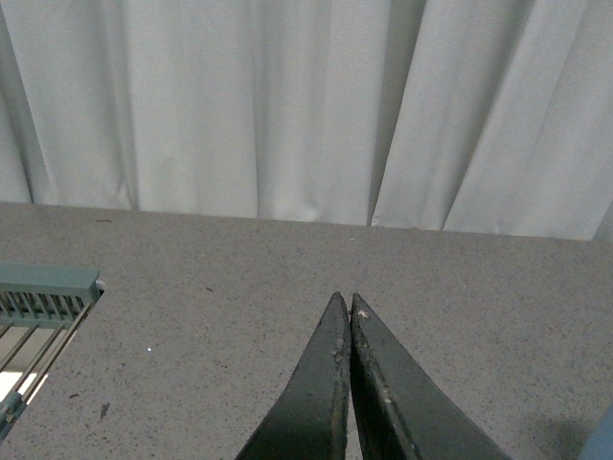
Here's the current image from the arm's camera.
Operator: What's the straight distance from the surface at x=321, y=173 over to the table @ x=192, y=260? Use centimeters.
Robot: Roughly 24.3 centimetres
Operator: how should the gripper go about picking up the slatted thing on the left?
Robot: grip it by a solid part of its frame rather than the thin slats, and lift it gently.
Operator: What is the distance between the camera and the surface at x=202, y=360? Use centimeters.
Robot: Roughly 40.7 centimetres
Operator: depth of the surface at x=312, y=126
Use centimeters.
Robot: Roughly 57.9 centimetres
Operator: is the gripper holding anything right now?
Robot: no, there's nothing in the gripper.
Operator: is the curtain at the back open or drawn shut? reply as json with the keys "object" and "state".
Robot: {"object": "curtain", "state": "drawn shut"}
